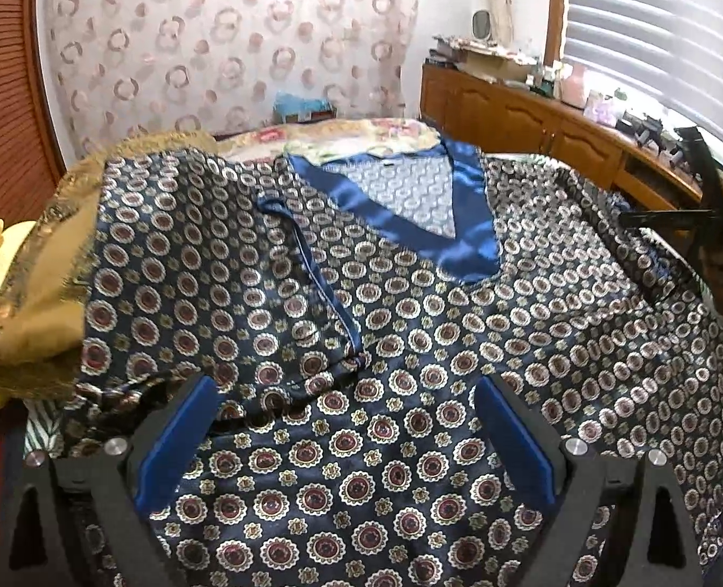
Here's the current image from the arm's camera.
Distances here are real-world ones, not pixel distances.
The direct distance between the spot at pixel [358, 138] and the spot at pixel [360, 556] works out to 51.1 in.
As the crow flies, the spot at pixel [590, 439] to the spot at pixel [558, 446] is 4.3 in.
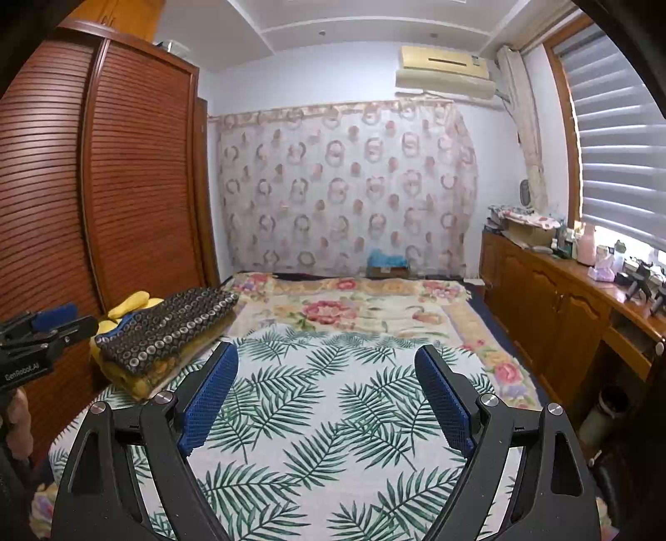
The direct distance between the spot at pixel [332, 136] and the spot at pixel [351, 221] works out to 29.3 in.
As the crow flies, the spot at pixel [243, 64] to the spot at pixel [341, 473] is 112.5 in.
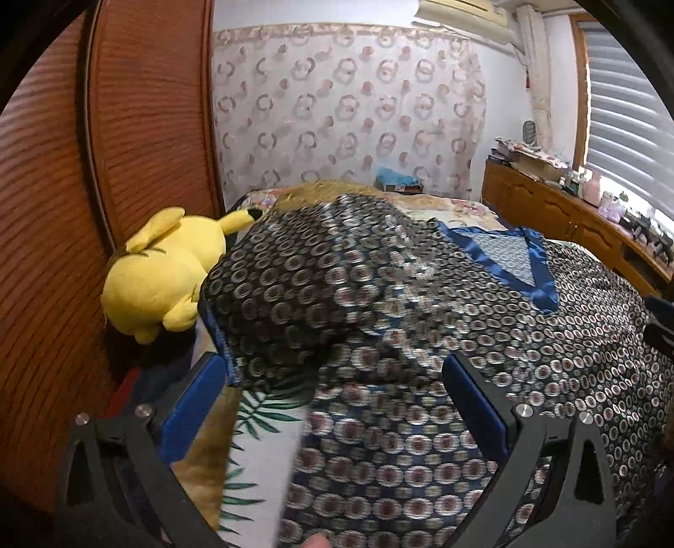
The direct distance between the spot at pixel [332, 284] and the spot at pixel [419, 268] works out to 4.2 in.
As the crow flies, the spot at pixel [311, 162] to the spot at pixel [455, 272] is 75.1 in.
